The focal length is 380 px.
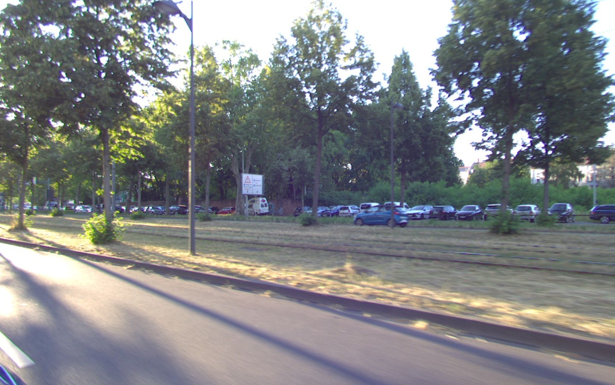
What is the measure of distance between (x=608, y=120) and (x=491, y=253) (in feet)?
23.7

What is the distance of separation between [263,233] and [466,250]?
974cm

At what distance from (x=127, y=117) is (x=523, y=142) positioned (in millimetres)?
24400

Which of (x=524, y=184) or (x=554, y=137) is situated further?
(x=524, y=184)

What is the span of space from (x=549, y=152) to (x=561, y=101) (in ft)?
37.6

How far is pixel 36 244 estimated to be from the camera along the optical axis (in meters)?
13.5

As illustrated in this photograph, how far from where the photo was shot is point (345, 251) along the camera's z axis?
11.0 meters

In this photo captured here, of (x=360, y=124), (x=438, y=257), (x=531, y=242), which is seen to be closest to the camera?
(x=438, y=257)

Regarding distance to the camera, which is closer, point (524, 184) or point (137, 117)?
point (137, 117)

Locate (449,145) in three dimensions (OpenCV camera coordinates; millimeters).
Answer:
(11104, -3588, 29662)

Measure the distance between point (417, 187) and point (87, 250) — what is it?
4302 cm

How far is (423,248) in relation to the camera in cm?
1146

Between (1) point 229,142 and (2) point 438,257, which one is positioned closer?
(2) point 438,257

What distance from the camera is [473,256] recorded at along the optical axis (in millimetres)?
9450

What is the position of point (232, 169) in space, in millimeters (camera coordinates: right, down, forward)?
(-10110, -2938, 51891)

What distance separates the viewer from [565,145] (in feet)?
75.1

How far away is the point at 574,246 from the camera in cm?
1159

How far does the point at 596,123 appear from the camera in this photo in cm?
1292

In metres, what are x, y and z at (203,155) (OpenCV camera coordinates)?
(-7.15, -2.48, 26.69)

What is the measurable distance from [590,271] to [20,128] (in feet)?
73.9

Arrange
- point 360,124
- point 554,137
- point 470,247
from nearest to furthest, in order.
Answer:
point 470,247, point 360,124, point 554,137

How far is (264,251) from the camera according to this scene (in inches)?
431

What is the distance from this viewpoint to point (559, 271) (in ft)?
23.8
